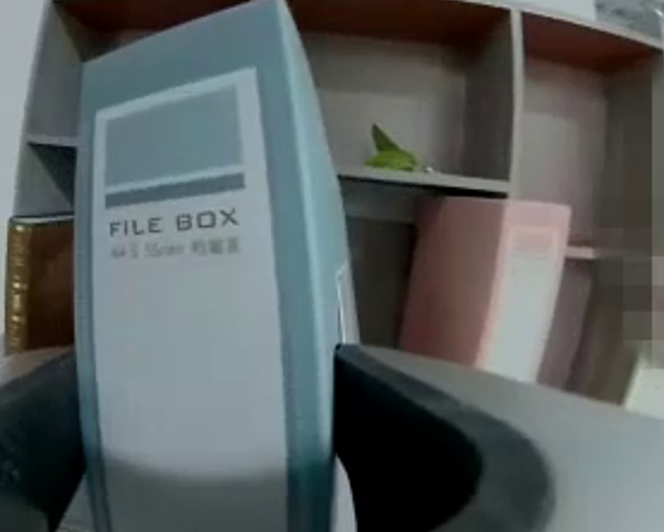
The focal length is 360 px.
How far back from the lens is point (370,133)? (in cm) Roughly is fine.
50 centimetres.

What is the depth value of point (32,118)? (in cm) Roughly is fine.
33 centimetres.

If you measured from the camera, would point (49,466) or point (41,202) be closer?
Point (49,466).

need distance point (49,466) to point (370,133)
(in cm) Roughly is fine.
51 centimetres.

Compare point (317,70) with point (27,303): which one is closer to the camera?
Point (27,303).

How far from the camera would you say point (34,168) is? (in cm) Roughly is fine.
36 centimetres.

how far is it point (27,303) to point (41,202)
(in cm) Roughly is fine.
15 centimetres.

